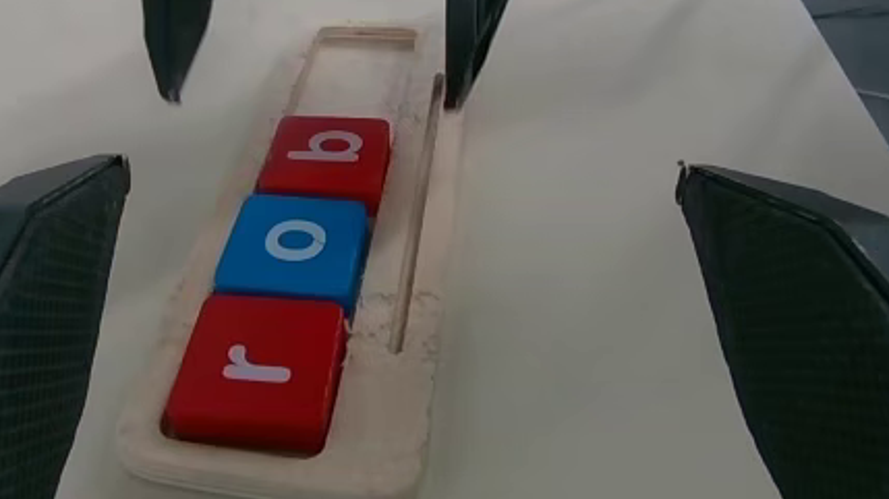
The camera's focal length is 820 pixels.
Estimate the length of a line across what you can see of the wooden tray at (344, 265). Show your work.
Actual span ≈ 5.6 cm
Opposite edges: (198, 242), (440, 281)
Apparent span = √((440 - 198)² + (281 - 242)²) = 245 px
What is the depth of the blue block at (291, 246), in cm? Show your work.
Actual span ≈ 3.0 cm
Opposite edges: (231, 235), (361, 260)
Apparent span = √((361 - 231)² + (260 - 235)²) = 132 px
Depth = focal length · actual span / apparent span = 820 · 3.0 / 132 = 18.6 cm
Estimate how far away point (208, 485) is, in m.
0.143
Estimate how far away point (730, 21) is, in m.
0.278
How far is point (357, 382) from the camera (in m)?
0.154
